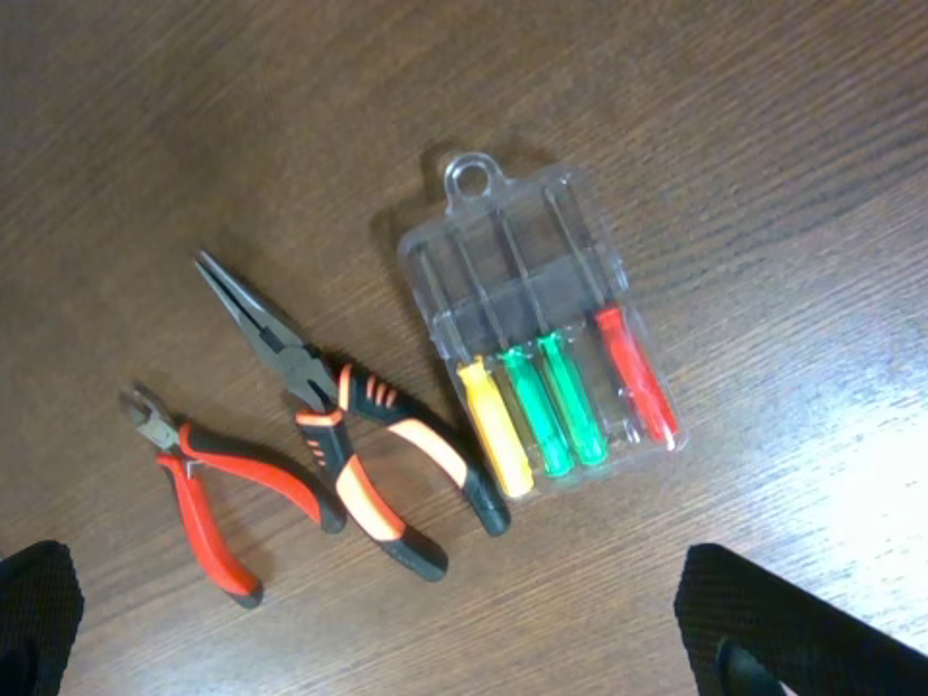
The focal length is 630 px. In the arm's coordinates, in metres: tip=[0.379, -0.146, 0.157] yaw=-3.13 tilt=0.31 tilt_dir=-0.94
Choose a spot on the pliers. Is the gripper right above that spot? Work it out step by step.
Pliers: pixel (348, 389)
Spot straight below the gripper: (450, 368)
Offset right in the image ≈ -0.040 m
Offset up in the image ≈ -0.011 m
Image right, in the arm's axes = (cos(yaw), sin(yaw)) = (cos(-3.13), sin(-3.13)) = (-1.000, -0.012)
Image up, in the arm's axes = (-sin(yaw), cos(yaw)) = (0.012, -1.000)
Move = offset right × image right + offset up × image up = -0.040 × (-1.000, -0.012) + (-0.011) × (0.012, -1.000) = (0.040, 0.011) m
New position = tip + move = (0.379, -0.146) + (0.040, 0.011) = (0.419, -0.135) m
Distance to move = √(0.040² + 0.011²) = 0.041 m
Lined up (within 0.02 m)? 0.041 ≥ 0.02, so no
